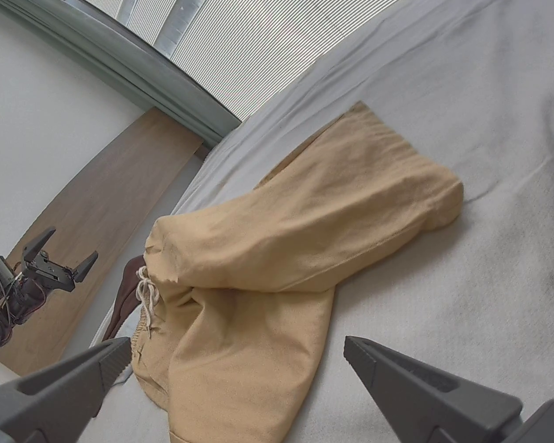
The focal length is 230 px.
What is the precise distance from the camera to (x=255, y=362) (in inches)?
5.87

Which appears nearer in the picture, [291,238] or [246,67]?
[291,238]

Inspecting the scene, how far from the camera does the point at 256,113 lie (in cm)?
104.5

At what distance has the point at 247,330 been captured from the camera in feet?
0.594

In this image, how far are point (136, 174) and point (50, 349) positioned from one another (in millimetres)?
878

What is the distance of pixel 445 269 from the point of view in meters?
0.112

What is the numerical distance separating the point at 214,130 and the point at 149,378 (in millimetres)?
1292

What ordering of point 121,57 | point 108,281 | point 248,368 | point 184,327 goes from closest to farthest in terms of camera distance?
point 248,368 → point 184,327 → point 108,281 → point 121,57

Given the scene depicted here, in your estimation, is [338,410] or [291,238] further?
[291,238]

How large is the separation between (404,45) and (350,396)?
475mm

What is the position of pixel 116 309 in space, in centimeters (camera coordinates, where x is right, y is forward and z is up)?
(-38.8, 45.2, -22.0)

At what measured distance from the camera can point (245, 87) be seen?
1158 mm

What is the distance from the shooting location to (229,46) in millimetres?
998

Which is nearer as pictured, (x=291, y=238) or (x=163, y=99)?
(x=291, y=238)

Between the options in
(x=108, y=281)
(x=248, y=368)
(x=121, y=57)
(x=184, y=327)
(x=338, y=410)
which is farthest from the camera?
(x=121, y=57)

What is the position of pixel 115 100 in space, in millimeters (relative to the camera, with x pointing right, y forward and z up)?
(-965, 1090, 767)

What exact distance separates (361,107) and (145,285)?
1.392 feet

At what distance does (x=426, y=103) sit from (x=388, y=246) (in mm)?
169

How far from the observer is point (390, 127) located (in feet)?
0.721

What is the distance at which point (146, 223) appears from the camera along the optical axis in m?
0.955

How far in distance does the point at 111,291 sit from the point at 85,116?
0.979 meters

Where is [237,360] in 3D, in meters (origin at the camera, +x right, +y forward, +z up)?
(-0.028, 0.158, -0.109)

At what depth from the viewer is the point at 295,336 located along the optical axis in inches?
5.73
